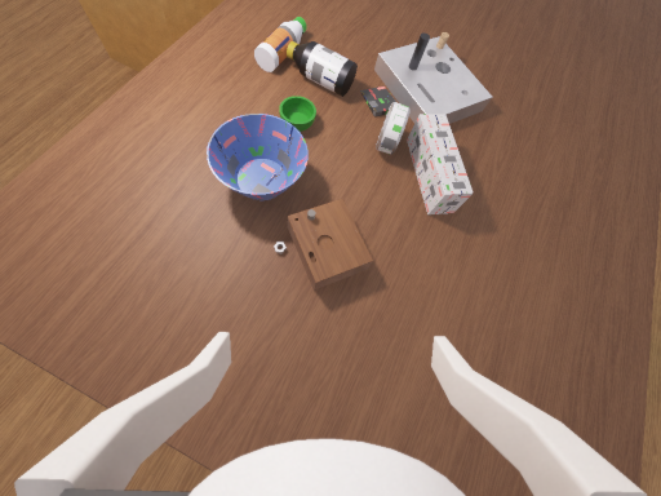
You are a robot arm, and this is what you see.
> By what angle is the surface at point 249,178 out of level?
0°
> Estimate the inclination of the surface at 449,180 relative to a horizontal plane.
0°
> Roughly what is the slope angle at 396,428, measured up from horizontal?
0°
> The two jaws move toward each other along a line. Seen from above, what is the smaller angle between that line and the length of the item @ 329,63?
29°
